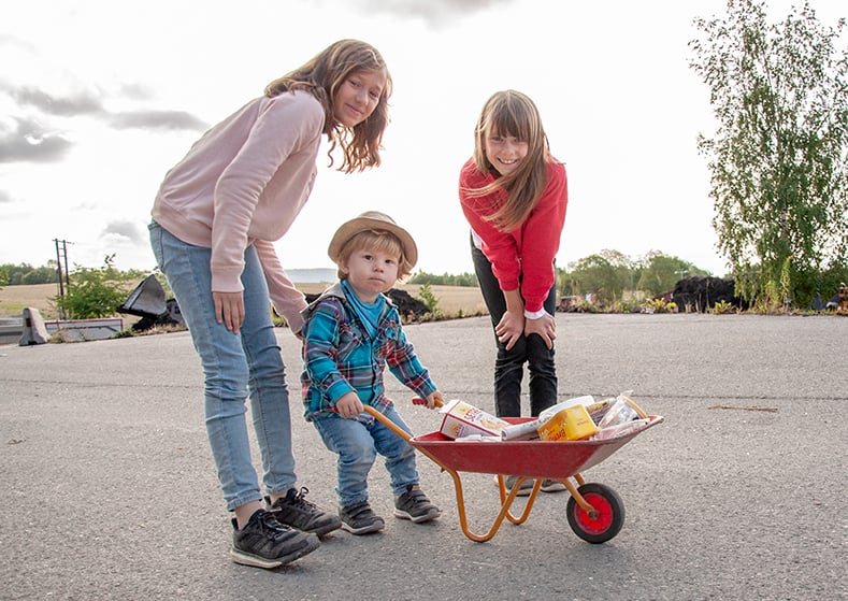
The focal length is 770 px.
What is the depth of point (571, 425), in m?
2.598
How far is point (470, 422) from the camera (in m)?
2.887
